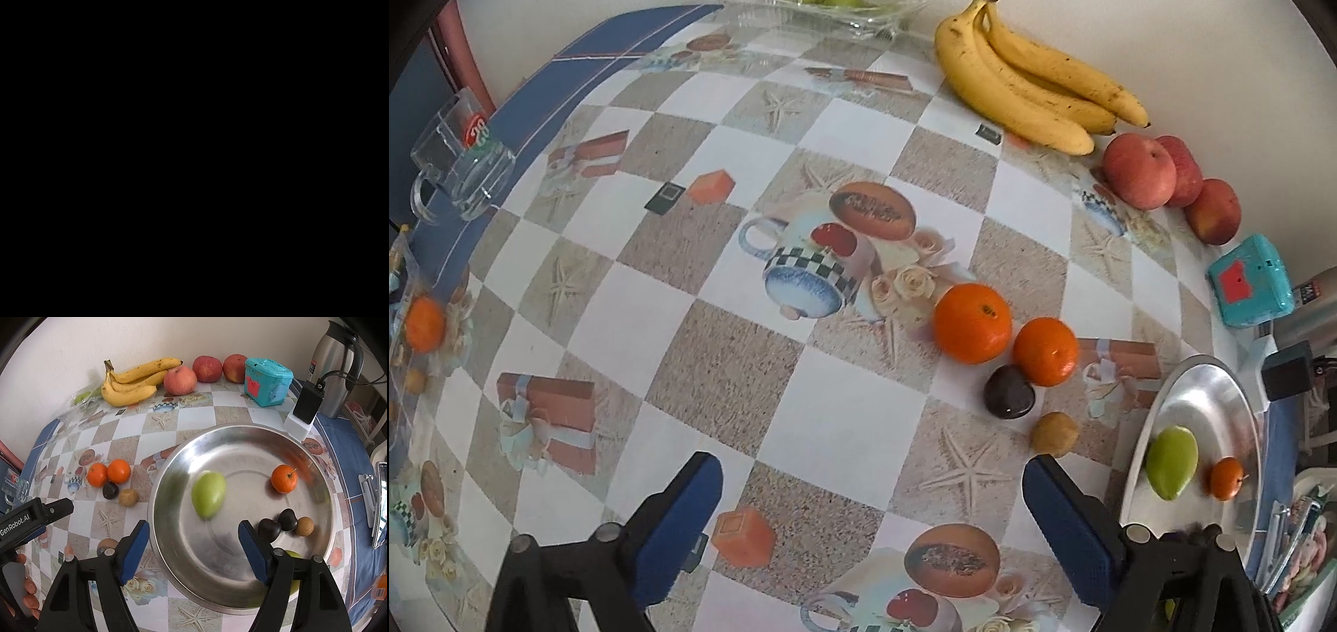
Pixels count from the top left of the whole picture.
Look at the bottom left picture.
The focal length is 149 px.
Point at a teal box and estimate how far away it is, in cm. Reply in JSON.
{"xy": [267, 382], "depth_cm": 19.0}
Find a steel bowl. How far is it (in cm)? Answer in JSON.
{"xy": [169, 472], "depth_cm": 17.5}
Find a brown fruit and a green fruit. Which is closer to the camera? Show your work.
Brown fruit: pixel (305, 526), depth ≈ 13.2 cm
Green fruit: pixel (208, 495), depth ≈ 15.9 cm
Compare the depths: 13.2 < 15.9
Closer: brown fruit
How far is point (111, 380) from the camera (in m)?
0.287
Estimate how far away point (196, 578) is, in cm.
13.4
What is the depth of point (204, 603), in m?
0.107
